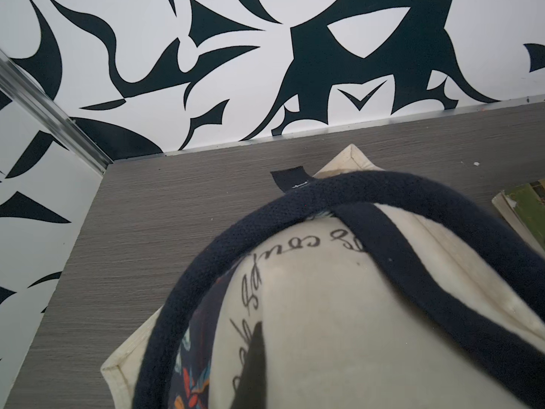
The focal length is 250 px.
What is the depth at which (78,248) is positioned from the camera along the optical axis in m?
0.465

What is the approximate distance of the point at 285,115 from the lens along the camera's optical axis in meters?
0.500

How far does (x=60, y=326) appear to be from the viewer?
1.295 ft

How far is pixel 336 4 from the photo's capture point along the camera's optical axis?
0.354 metres

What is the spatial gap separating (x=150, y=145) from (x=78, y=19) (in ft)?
0.787

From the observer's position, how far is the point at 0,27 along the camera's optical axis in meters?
0.369

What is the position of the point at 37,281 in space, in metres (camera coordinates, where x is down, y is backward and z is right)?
(0.132, -0.460, -0.435)

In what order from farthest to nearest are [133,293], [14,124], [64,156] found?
[64,156]
[14,124]
[133,293]

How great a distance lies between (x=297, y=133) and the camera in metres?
0.530

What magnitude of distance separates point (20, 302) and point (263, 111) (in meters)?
0.540

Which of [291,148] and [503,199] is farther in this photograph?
[291,148]

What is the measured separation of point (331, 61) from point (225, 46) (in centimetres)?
17.7

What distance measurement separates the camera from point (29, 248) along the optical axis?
0.452 metres

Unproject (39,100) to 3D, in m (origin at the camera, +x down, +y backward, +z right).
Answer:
(-0.184, -0.460, -0.442)

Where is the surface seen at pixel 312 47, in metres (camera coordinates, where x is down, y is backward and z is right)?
(-0.238, -0.399, 0.065)

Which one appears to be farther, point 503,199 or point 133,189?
point 133,189

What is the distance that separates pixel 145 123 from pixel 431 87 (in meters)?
0.558

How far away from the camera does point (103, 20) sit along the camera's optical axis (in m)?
0.368

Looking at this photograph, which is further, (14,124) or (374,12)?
(14,124)

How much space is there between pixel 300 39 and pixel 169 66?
22.6 centimetres

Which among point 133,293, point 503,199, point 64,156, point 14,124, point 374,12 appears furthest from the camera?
point 64,156

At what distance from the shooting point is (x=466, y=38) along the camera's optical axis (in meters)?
0.388

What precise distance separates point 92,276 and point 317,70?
0.510 meters
